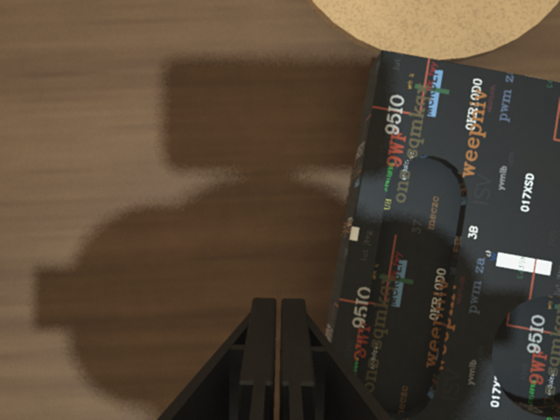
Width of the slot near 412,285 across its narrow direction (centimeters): 2
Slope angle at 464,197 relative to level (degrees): 83
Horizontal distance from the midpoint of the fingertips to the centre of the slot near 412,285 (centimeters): 4
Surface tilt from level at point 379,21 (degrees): 0
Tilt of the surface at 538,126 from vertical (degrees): 90
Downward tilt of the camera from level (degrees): 87
